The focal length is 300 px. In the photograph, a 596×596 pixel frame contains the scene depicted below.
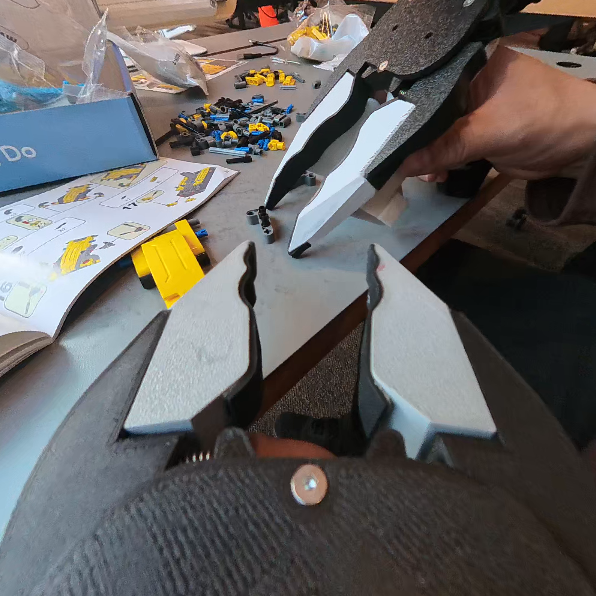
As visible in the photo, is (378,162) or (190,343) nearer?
(190,343)

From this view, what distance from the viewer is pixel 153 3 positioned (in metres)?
0.45

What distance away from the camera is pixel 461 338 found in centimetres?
8.2

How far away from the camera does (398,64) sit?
0.473 feet

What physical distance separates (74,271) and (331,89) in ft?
0.63

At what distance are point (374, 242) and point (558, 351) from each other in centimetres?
17.9

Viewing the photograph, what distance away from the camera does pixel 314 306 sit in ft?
0.55

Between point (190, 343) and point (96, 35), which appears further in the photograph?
point (96, 35)

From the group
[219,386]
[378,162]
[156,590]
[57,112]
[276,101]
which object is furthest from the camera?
[276,101]

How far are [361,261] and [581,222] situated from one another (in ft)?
0.52

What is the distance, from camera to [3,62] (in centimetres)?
20.1

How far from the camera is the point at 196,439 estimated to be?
2.64 inches

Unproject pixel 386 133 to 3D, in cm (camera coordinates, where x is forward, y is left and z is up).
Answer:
(14.3, -4.4, 8.3)

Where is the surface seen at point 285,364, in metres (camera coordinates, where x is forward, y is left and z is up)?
(0.150, 0.006, -0.031)

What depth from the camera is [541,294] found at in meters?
0.27

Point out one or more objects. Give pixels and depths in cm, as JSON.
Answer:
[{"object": "blue box", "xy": [46, 151], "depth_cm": 24.3}]

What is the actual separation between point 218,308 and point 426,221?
171 mm

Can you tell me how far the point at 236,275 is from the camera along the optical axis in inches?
4.25
